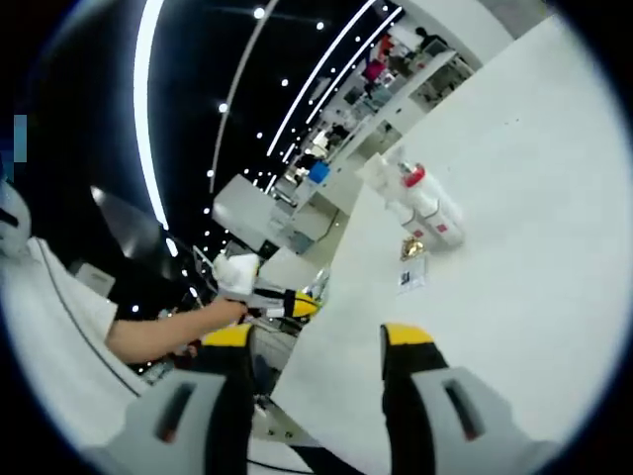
lens-to-point at (357, 81) distance = 436 cm
the point at (220, 228) vs the point at (426, 237) farther = the point at (220, 228)
the point at (284, 165) vs the point at (342, 312) nearer = the point at (342, 312)
distance from camera to the point at (381, 299) = 37 cm
depth reading for the point at (279, 223) = 433 cm
